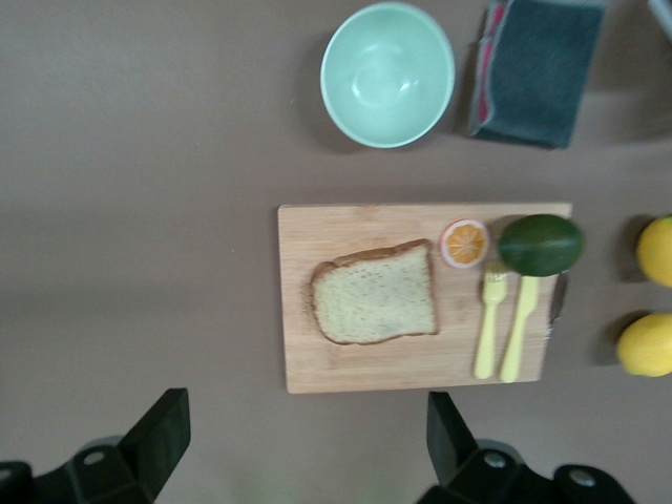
Would you say the claw sits to the left of the blue bowl at (389, 63)? Return a boolean. Answer: True
Can you tell me which way the gripper should slide sideways to line up with the slice? Answer: right
As seen in the frame, should the blue bowl at (389, 63) be carried up or down to reach the cutting board at (316, 233)? Answer: down
In screen terms, is the blue bowl at (389, 63) up or down from the slice? Answer: up
After a forward step of 40 centimetres, would the gripper's fingertips sit short of the cutting board at (316, 233)? Return a boolean. Answer: False
